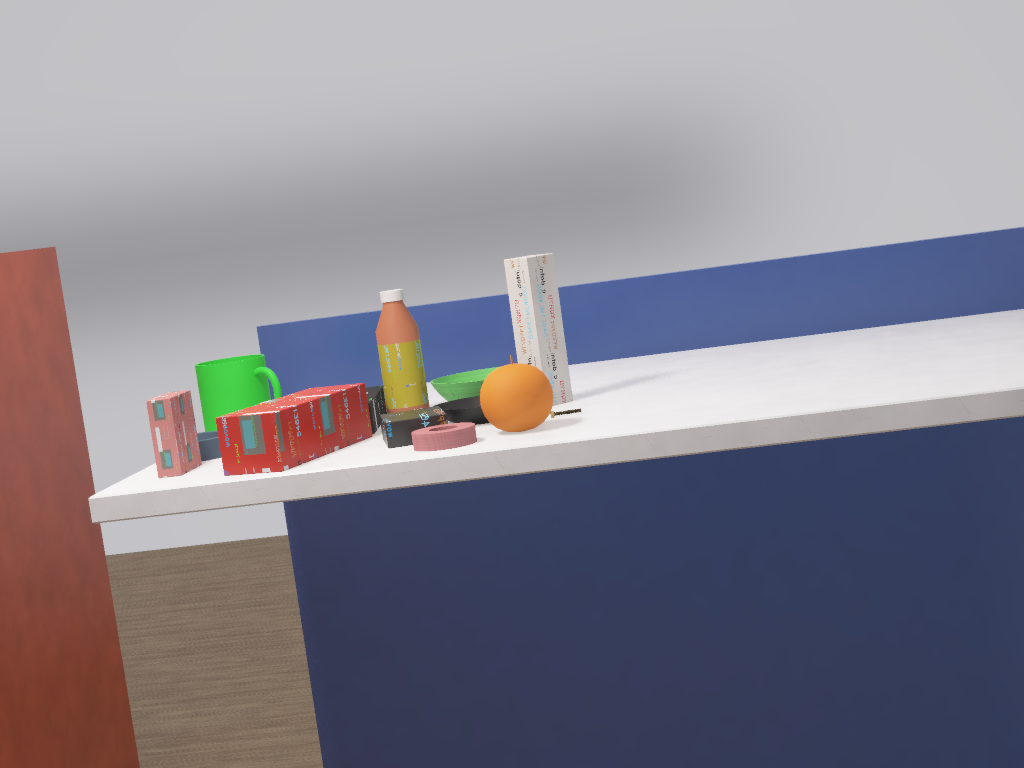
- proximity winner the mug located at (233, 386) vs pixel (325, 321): The mug located at (233, 386).
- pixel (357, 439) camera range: 2.11 m.
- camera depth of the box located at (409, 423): 2.02 m.
